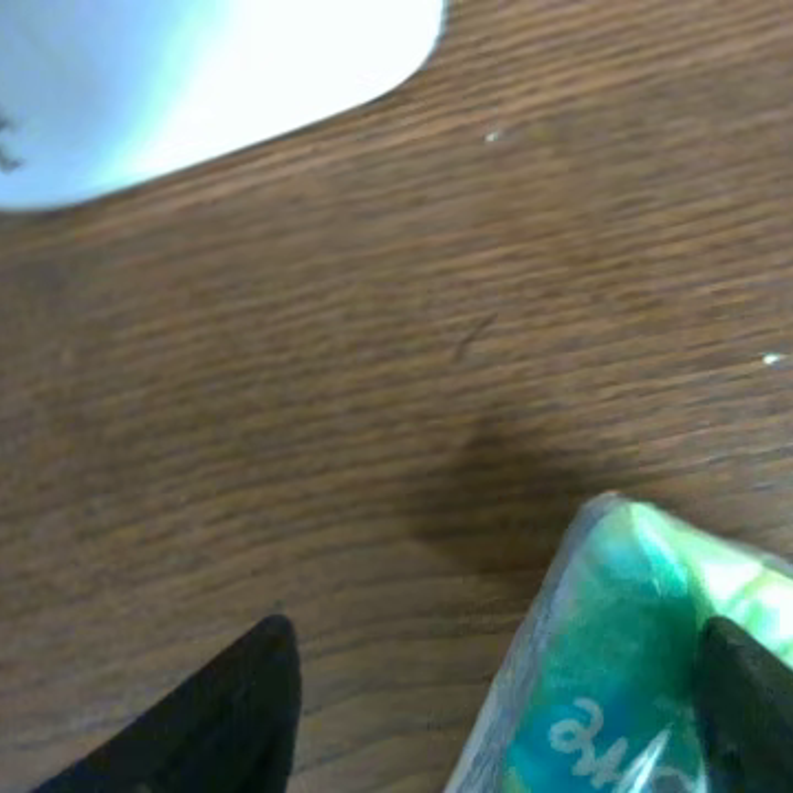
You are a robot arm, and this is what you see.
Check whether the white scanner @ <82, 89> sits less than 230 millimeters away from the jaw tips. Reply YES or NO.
YES.
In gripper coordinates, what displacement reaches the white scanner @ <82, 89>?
Left: 61 millimeters / up: 69 millimeters / forward: 42 millimeters.
